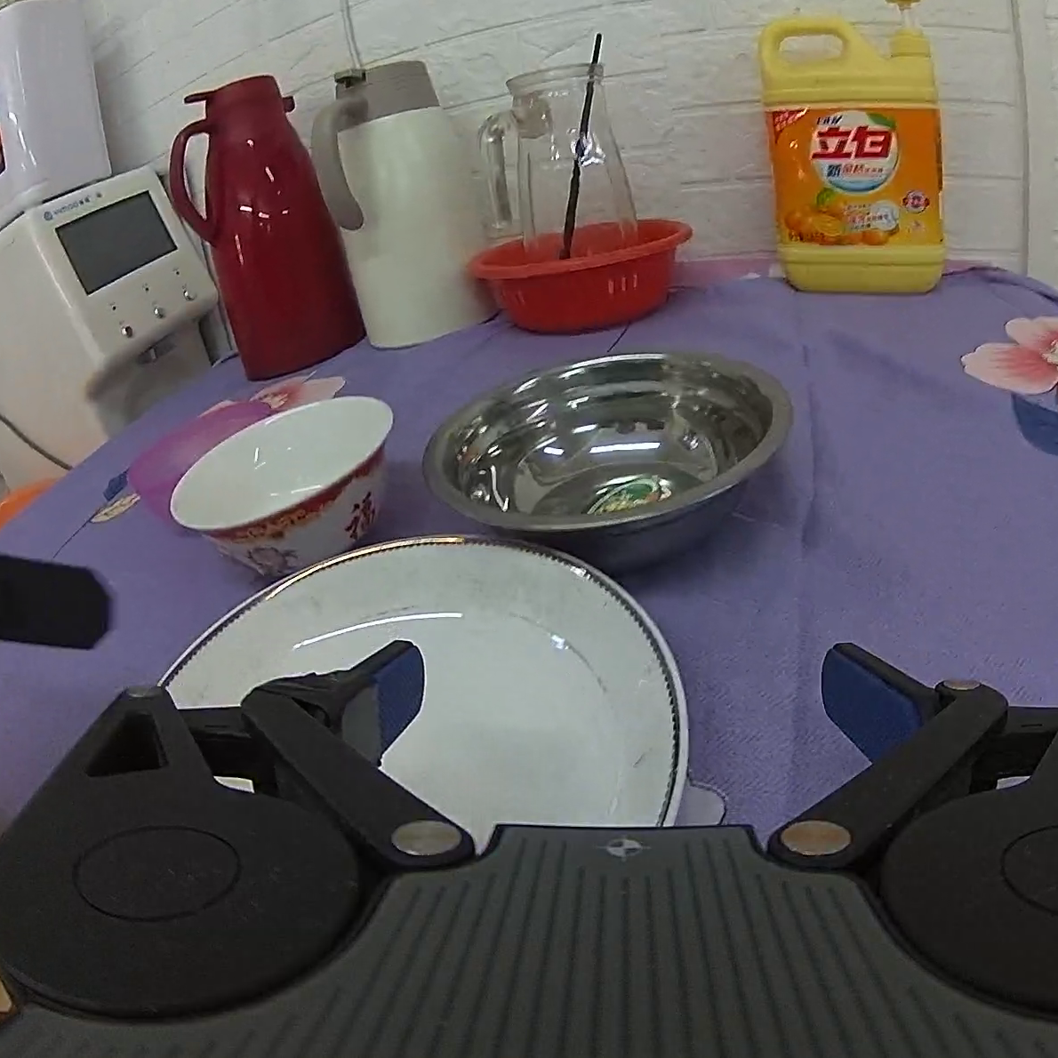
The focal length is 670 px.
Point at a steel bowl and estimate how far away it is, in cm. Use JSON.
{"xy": [608, 445], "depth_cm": 29.4}
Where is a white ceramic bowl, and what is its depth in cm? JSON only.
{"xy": [288, 473], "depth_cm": 30.7}
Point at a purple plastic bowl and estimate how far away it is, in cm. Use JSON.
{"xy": [182, 445], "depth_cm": 35.1}
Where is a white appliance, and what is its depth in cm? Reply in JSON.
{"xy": [84, 285], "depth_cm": 51.6}
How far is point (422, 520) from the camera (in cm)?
29.9
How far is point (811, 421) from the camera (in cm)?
32.4
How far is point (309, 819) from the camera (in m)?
0.054
